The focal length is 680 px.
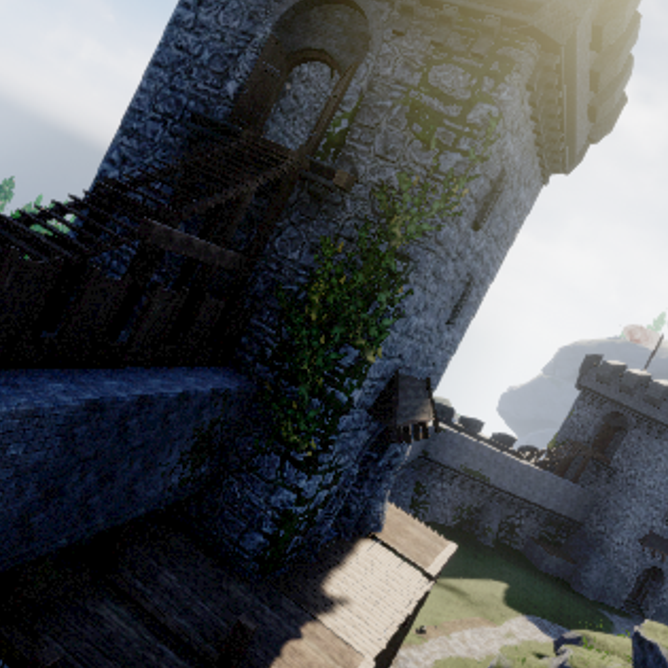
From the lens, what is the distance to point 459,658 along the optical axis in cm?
3302

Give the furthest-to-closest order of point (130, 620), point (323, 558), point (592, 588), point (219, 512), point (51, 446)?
point (592, 588) > point (323, 558) > point (219, 512) > point (130, 620) > point (51, 446)

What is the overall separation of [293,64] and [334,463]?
10.5 m

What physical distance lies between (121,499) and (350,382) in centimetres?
601

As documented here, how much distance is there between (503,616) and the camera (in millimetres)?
43075

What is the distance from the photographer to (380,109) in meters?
16.3

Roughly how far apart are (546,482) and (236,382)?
46.8m

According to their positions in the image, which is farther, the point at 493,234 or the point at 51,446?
the point at 493,234

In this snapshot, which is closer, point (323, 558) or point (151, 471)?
point (151, 471)

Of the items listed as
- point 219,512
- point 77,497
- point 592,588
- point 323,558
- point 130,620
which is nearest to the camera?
point 77,497

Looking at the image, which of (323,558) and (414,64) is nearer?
(414,64)

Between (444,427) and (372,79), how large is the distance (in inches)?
1535

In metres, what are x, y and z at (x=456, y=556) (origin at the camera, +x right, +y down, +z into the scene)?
(7.96, 15.09, 50.39)

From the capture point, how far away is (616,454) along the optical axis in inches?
2357

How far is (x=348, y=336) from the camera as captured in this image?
16115 millimetres

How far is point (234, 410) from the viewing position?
51.6ft

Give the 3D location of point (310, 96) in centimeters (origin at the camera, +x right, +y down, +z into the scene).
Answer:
(-93, -861, 2398)

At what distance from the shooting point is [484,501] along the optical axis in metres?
56.4

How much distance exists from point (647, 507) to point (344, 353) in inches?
1931

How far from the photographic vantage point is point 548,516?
59097 millimetres

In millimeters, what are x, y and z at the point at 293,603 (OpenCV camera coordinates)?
(-1064, 6144, 16298)

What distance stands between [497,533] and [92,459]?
51.7 metres

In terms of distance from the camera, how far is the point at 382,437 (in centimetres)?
2211
